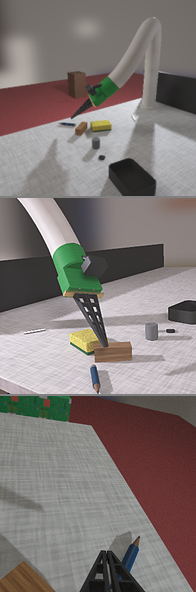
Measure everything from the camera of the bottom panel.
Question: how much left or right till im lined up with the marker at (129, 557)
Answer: Right by 2.9 cm.

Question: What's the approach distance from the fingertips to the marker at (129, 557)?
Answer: 4.5 cm.

